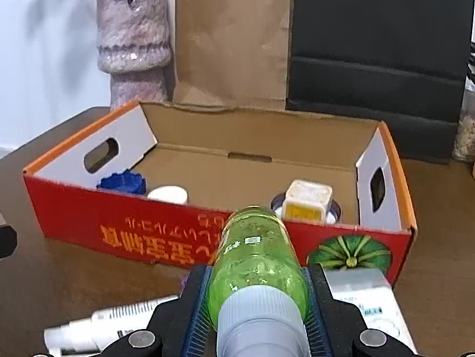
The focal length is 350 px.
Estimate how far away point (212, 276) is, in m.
0.106
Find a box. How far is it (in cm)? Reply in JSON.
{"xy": [232, 160], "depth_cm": 45.4}
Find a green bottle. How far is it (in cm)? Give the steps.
Location: (254, 250)
Endpoints: (212, 270), (297, 260)
Span in pixels = sqrt((297 - 212)^2 + (270 - 260)^2) = 86 px
Actual span: about 2.7 cm
Depth = focal length * actual span / span in pixels = 350 * 2.7 / 86 = 11.0 cm
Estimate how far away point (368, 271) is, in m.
0.216
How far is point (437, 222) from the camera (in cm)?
34.0
